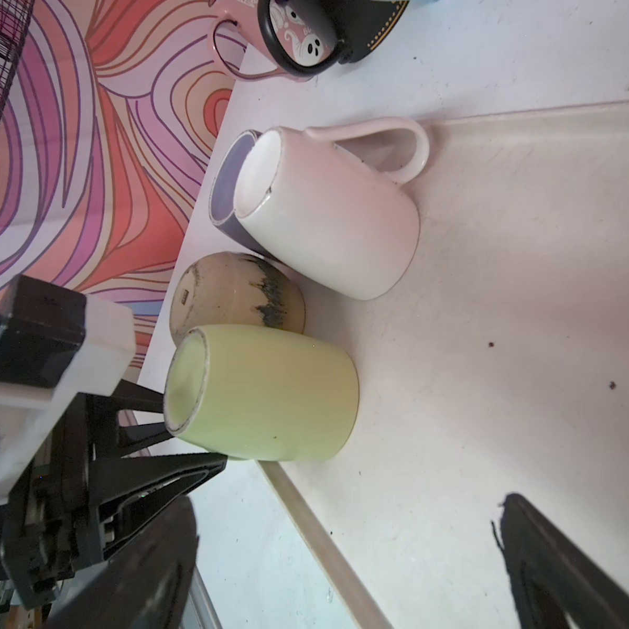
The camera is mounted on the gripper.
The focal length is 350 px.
When listing objects in order starting from the image's right edge, does the green mug at x=263, y=387 come after or before the gripper?
After
If a plan requires the green mug at x=263, y=387 to be left of the gripper in the camera view, is that requirement met?
Yes
